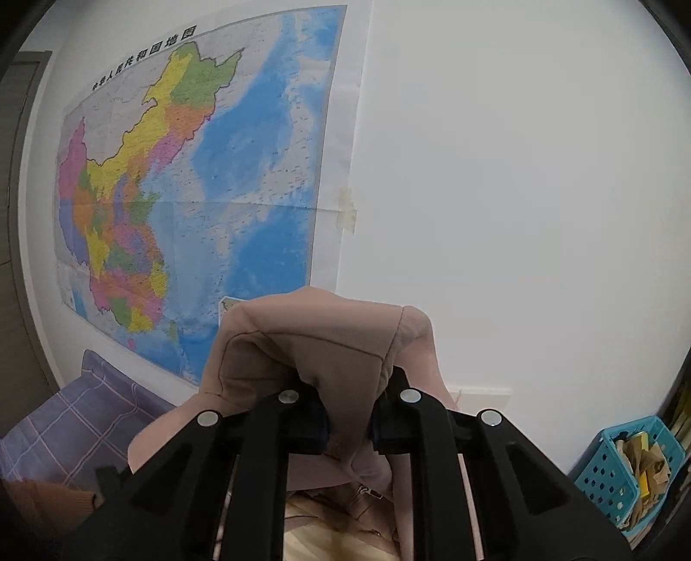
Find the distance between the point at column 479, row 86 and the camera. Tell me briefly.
Approximately 21.0 cm.
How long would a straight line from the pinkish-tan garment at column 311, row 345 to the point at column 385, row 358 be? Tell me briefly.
Roughly 2.3 cm.
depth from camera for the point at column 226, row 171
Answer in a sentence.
That's 28.1 cm.
